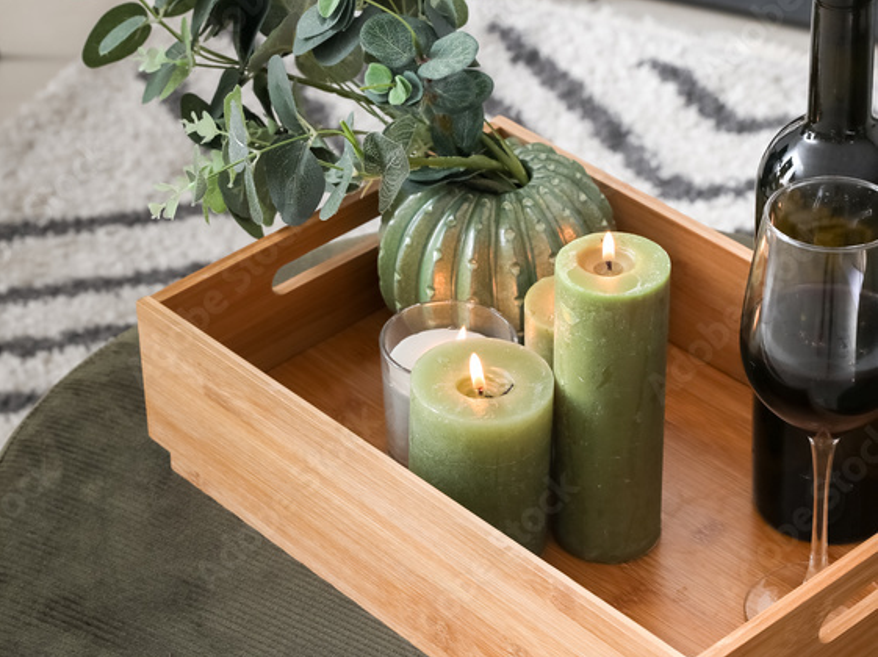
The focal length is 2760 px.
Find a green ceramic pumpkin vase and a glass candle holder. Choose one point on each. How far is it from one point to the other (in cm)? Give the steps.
Green ceramic pumpkin vase: at (487, 235), depth ≈ 138.6 cm
Glass candle holder: at (417, 343), depth ≈ 134.6 cm
Gap in the image plane ≈ 6.5 cm
Depth gap = 138.6 - 134.6 = 4.0 cm
Total distance = sqrt(gap in the image plane^2 + depth gap^2) = sqrt(6.5^2 + 4.0^2) = 7.6 cm
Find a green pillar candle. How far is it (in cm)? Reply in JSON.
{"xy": [611, 394], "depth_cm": 127.4}
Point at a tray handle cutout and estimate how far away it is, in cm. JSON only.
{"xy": [324, 255], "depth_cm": 155.7}
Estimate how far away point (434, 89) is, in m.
1.340
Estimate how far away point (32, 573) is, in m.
1.376
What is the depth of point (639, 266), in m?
1.267
